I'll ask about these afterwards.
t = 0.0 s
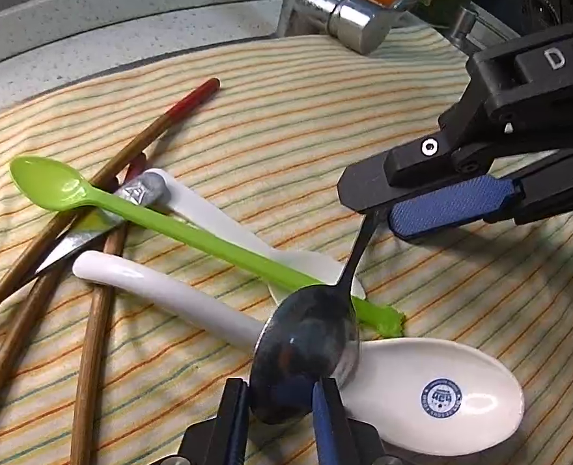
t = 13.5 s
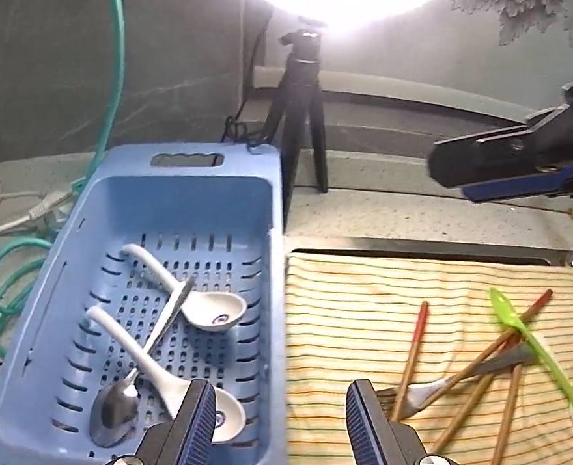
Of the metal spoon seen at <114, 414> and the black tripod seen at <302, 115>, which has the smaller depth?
The metal spoon.
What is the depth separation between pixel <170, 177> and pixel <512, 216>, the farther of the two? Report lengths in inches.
Pixel <512, 216> is 5.9 inches farther back.
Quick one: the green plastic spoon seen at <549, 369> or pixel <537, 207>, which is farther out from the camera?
Probably pixel <537, 207>.
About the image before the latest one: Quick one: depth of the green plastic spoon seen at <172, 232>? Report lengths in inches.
Maybe 5.9 inches.
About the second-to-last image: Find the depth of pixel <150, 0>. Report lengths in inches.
It's 13.6 inches away.
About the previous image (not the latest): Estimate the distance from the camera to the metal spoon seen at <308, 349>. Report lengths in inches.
Approximately 4.6 inches.
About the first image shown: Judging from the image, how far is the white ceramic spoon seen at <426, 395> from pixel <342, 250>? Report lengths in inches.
Around 2.8 inches, point to point.
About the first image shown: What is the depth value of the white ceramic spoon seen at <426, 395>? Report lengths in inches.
That's 5.1 inches.
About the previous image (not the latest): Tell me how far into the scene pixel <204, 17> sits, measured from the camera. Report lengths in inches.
14.5 inches.
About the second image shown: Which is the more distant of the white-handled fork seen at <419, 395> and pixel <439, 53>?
Pixel <439, 53> sits farther back.
